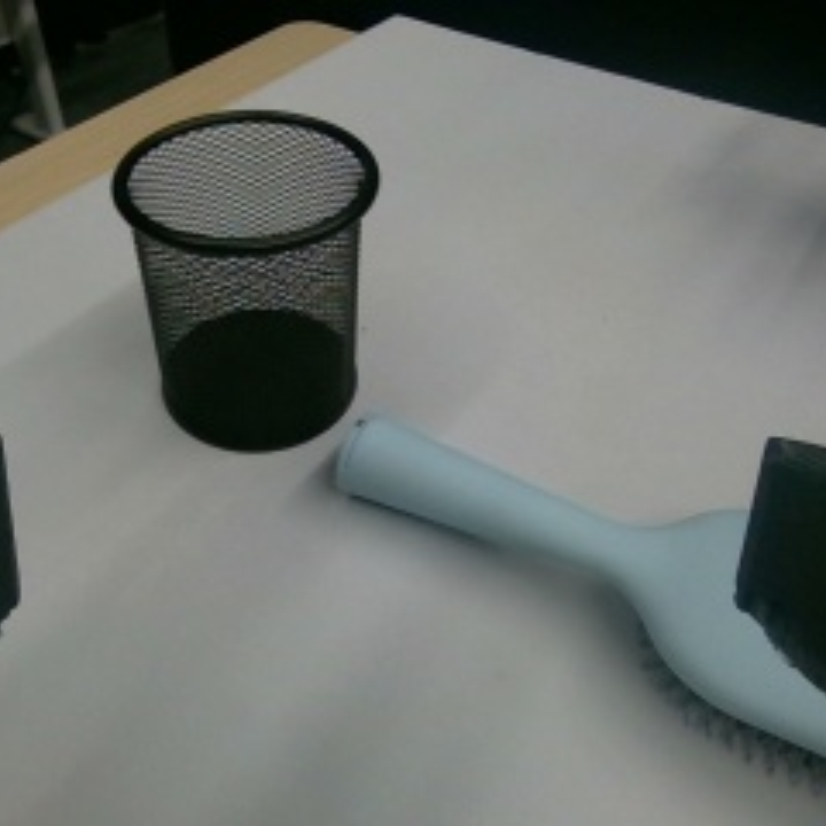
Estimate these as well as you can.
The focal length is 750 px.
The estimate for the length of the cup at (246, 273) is 4.9 inches.
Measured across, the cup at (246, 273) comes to 2.9 inches.
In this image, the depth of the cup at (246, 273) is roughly 9.1 inches.
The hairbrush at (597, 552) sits 9.2 inches from the camera.
